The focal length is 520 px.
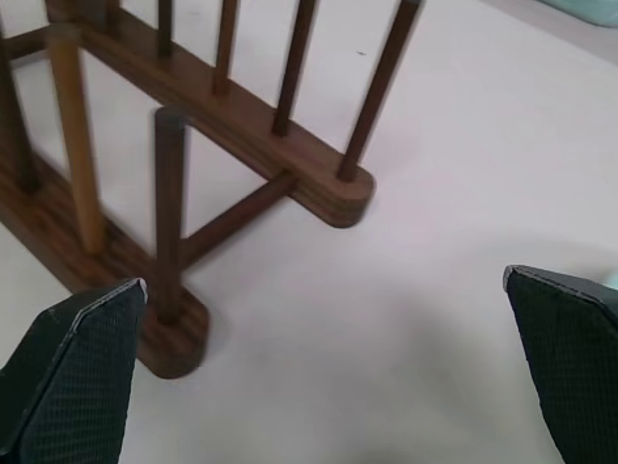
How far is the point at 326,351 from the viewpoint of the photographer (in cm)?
18.3

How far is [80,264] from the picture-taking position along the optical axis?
17.2cm

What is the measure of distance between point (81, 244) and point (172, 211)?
0.07 meters

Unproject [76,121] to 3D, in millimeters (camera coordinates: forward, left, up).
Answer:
(137, 63, 30)

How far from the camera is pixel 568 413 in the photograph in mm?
83

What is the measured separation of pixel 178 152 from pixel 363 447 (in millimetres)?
108

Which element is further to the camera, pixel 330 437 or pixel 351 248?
pixel 351 248

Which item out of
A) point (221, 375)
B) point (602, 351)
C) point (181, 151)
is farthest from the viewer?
point (221, 375)

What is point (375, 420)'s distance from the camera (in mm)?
169

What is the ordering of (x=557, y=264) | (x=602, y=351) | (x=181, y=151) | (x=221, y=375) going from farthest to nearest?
(x=557, y=264), (x=221, y=375), (x=181, y=151), (x=602, y=351)

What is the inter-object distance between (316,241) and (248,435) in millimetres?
90

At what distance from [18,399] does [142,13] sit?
1.018 ft

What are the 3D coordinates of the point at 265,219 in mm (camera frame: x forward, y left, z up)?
(223, 19, 5)

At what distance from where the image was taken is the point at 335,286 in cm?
20.5

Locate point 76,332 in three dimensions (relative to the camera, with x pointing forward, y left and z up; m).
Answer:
(0.069, 0.032, -0.014)

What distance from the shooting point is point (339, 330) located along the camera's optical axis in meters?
0.19

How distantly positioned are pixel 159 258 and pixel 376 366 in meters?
0.09

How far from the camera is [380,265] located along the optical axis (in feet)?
0.72

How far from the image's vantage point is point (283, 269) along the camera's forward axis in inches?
8.09

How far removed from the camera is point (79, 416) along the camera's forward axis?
0.221 ft

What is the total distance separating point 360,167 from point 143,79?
0.404 feet

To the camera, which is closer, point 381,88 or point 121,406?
point 121,406

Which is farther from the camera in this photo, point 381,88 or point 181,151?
point 381,88
